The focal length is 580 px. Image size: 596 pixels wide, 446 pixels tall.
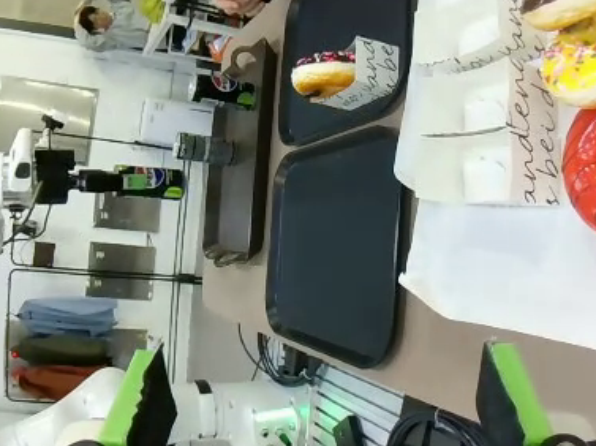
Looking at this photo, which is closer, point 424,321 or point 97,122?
point 424,321

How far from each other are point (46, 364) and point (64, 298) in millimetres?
393

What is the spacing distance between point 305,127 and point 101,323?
2.640 metres

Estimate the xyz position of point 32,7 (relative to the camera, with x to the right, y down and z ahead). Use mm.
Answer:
(-1558, -1248, 2967)

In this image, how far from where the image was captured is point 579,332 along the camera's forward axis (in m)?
0.336

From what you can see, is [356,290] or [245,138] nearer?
[356,290]

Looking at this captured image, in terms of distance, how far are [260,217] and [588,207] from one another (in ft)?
1.760

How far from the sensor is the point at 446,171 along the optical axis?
1.396 feet

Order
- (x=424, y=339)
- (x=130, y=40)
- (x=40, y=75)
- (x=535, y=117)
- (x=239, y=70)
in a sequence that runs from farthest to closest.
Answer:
(x=40, y=75), (x=130, y=40), (x=239, y=70), (x=424, y=339), (x=535, y=117)

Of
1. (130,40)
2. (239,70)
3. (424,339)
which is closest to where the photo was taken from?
(424,339)

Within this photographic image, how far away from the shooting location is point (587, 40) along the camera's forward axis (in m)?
0.288

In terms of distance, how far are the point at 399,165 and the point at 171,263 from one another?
9.060 ft

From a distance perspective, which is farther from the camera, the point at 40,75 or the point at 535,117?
the point at 40,75

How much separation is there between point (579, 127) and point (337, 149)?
344 mm

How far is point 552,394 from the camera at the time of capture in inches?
14.75

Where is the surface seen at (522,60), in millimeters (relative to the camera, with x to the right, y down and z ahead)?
(156, -112, 370)

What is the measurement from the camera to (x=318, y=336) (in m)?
0.663

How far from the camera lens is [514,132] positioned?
1.167ft

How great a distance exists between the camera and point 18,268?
290.5cm

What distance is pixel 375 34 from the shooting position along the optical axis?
22.62 inches

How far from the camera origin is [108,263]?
9.931ft

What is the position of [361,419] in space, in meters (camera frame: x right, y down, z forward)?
(0.097, 0.304, 0.852)

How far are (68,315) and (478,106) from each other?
116.87 inches
